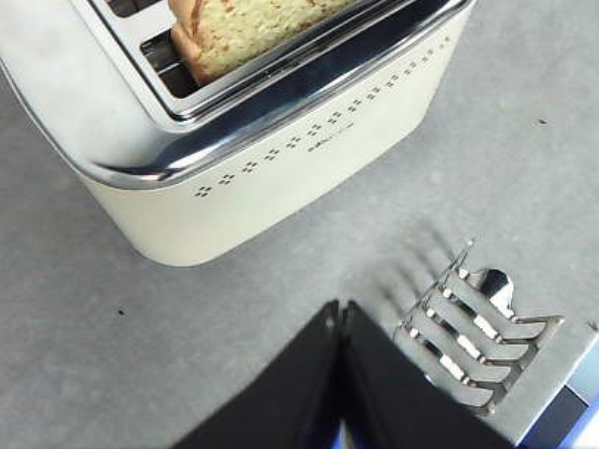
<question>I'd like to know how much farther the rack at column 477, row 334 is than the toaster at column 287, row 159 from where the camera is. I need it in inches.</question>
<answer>That's about 4.0 inches.</answer>
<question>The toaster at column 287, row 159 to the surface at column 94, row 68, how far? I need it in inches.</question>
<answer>Close to 4.3 inches.</answer>
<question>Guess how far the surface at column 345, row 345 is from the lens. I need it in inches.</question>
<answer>4.3 inches or so.</answer>
